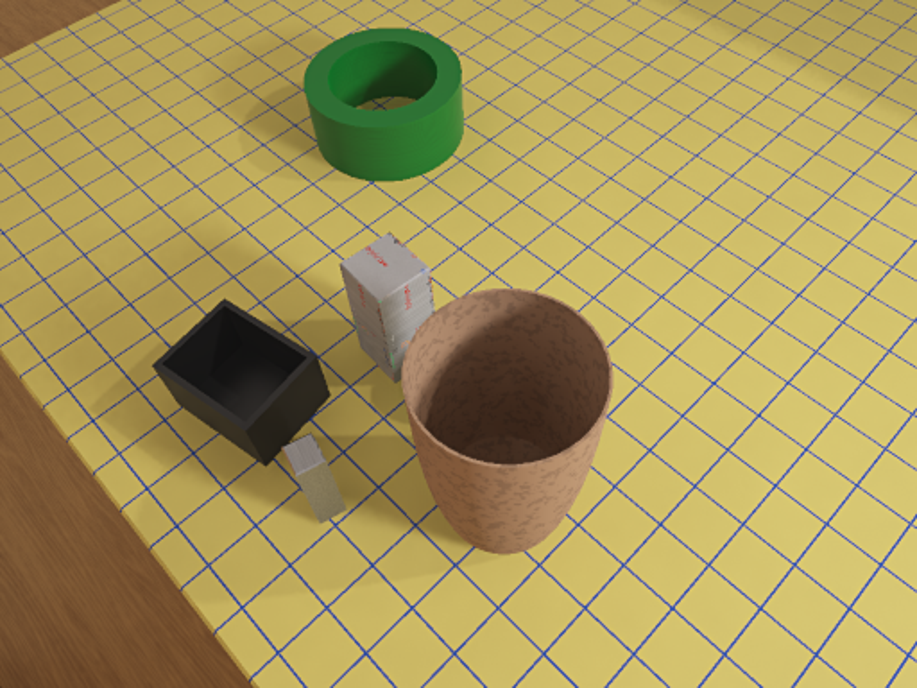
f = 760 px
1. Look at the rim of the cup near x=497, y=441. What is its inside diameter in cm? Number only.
8.0
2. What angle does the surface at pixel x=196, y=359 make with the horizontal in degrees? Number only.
90
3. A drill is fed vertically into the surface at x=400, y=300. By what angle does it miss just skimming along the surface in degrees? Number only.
1
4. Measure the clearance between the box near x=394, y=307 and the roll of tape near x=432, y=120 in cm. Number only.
11.9
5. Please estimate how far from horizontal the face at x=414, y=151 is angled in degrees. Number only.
90
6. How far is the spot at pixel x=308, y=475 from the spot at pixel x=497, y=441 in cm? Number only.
10.8
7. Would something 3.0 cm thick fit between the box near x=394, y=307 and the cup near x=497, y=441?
yes
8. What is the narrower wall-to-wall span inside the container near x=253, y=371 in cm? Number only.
4.7
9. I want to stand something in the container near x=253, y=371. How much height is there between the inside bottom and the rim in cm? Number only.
3.8
